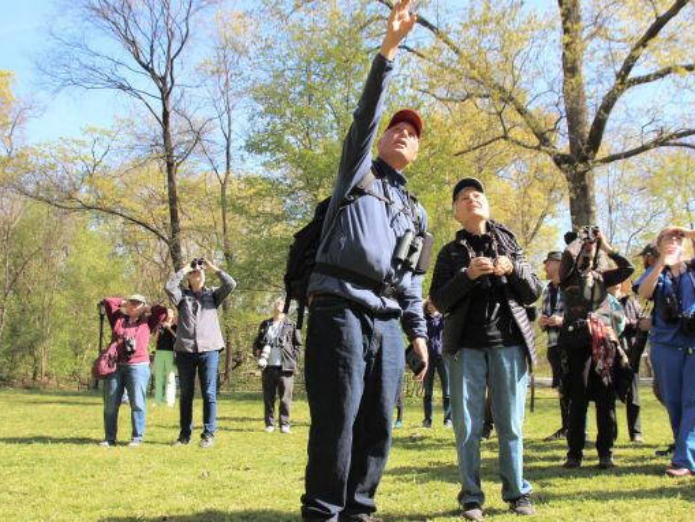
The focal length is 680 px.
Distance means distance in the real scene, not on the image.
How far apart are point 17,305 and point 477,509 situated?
35242 millimetres

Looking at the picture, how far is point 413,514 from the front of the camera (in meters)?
4.53

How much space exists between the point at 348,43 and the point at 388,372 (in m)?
18.5

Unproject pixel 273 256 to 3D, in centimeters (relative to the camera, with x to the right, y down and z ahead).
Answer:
(-232, -15, 2160)

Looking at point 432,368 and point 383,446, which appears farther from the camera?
point 432,368

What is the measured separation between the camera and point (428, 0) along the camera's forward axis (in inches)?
764

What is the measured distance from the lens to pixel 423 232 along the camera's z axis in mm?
4129

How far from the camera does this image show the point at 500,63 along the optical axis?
17.7 m

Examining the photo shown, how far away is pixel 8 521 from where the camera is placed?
15.0ft

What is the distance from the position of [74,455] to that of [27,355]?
30790mm

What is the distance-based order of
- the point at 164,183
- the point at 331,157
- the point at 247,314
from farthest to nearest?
the point at 164,183 → the point at 247,314 → the point at 331,157

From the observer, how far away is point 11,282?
33.0 m

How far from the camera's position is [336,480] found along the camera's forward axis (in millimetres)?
3411

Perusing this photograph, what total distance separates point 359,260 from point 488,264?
3.69 ft

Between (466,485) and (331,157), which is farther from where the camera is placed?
(331,157)

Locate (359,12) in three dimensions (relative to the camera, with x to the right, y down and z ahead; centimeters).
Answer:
(37, -738, 2039)

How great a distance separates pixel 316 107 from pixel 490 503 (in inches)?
725

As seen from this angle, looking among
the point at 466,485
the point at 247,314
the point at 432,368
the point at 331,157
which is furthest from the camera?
the point at 247,314

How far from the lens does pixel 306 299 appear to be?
3783mm

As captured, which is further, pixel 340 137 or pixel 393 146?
pixel 340 137

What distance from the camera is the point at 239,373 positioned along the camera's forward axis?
98.1ft

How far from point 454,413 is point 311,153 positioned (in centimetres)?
1683

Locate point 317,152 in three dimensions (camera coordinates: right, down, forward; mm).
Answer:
(-941, -3410, 21509)
